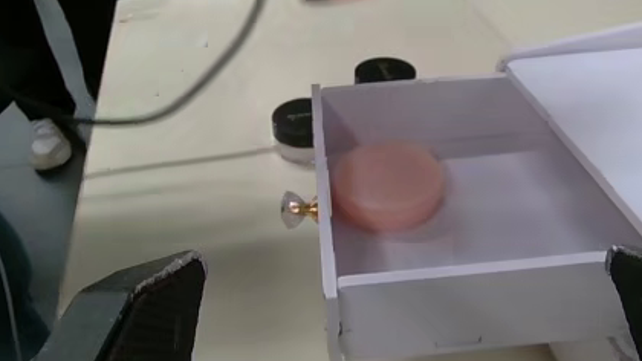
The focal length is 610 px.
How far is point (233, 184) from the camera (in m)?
0.43
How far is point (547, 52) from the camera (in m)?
0.32
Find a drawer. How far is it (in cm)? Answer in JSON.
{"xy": [502, 271], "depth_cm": 21.2}
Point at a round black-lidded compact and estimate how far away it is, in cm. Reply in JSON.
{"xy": [295, 115], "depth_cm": 45.3}
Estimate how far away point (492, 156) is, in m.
0.33
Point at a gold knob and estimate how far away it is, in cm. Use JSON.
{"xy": [295, 210], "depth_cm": 27.3}
